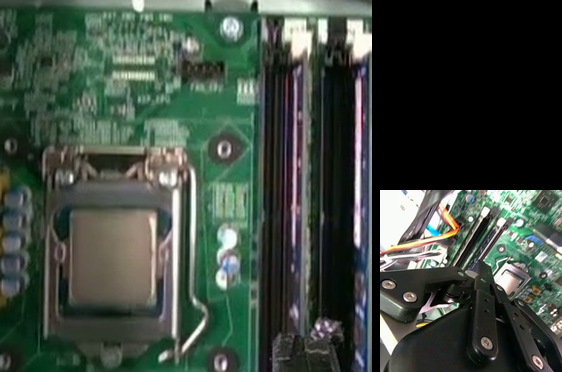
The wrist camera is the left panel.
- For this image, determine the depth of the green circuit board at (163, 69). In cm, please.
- 21.7 cm
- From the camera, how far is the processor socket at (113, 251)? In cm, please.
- 21.6 cm
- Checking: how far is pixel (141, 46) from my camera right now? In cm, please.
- 21.8 cm
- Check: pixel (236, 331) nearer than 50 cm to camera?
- Yes
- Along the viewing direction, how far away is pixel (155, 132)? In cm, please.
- 21.8 cm
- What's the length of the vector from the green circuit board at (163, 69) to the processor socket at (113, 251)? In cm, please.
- 6.6 cm
